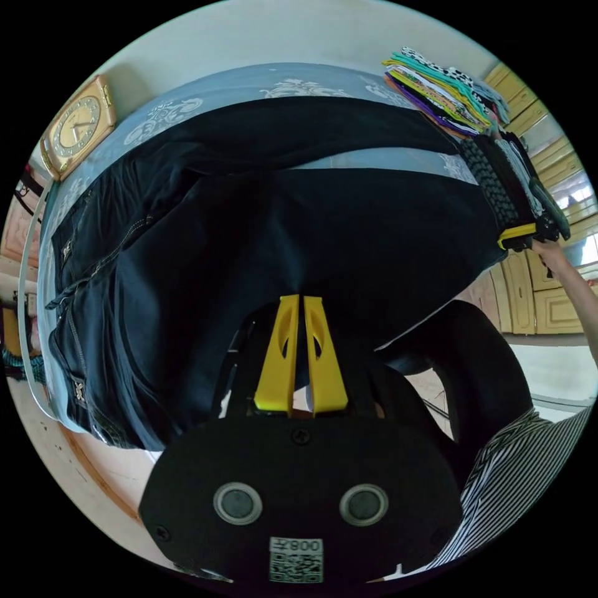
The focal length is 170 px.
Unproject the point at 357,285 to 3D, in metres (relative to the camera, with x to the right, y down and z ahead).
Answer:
(0.084, -0.028, 0.257)

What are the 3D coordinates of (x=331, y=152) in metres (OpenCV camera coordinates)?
(0.061, -0.322, 0.287)

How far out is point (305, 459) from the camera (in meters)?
0.041

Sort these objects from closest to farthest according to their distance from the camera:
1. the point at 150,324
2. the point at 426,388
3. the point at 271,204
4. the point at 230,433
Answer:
the point at 230,433 → the point at 150,324 → the point at 271,204 → the point at 426,388

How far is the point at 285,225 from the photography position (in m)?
0.256

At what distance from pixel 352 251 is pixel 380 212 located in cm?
10.4

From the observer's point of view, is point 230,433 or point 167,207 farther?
point 167,207

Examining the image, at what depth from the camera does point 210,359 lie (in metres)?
0.227

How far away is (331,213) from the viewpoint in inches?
10.39

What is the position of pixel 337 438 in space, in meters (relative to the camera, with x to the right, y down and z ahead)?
(0.011, 0.044, 0.046)

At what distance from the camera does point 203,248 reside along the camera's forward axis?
0.203m

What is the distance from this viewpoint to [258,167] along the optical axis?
24.9 centimetres

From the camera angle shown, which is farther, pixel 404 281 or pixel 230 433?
pixel 404 281

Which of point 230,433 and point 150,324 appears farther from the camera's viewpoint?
point 150,324

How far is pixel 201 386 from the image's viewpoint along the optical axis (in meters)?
0.223

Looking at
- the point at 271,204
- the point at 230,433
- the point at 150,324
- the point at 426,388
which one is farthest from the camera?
the point at 426,388

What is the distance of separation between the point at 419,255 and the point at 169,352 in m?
0.429

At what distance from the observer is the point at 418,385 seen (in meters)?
1.068

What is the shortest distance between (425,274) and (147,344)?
0.448m

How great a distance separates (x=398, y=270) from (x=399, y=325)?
0.091 m

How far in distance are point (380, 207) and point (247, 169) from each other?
24.7cm

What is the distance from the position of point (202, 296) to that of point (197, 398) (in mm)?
162

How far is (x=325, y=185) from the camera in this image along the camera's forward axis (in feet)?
0.878
